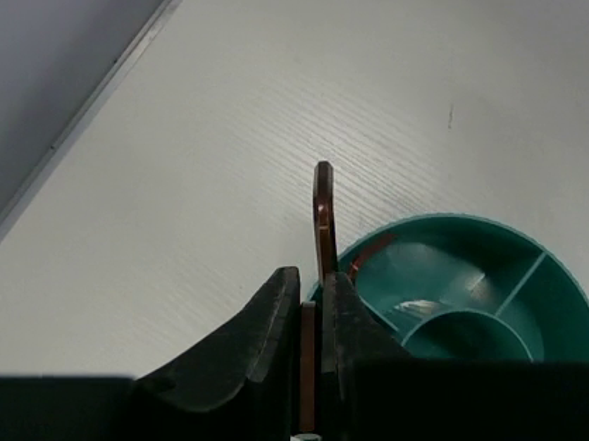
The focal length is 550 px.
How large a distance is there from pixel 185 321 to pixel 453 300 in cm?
16.4

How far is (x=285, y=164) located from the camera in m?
0.357

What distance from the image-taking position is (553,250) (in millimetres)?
343

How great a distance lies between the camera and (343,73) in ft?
1.191

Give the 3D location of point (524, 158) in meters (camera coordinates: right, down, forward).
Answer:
(0.151, -0.041, 0.351)

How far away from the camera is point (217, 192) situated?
35.7 centimetres

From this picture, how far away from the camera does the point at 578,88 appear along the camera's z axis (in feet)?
1.165

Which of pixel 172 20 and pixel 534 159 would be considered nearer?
pixel 534 159

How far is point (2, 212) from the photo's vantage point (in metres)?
0.369

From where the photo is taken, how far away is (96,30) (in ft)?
1.240

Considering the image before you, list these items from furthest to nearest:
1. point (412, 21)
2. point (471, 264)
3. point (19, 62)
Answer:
point (412, 21) > point (19, 62) > point (471, 264)

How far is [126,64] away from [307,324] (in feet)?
1.000

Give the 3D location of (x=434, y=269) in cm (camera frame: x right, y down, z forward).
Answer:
(8.3, 2.9, 32.0)

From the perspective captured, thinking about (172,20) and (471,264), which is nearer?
(471,264)

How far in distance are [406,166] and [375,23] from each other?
100 mm

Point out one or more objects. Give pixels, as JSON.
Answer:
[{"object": "thin flat brownish strip", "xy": [324, 212]}]

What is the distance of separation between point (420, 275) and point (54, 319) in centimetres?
22.8

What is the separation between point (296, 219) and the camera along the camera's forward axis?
0.353 metres
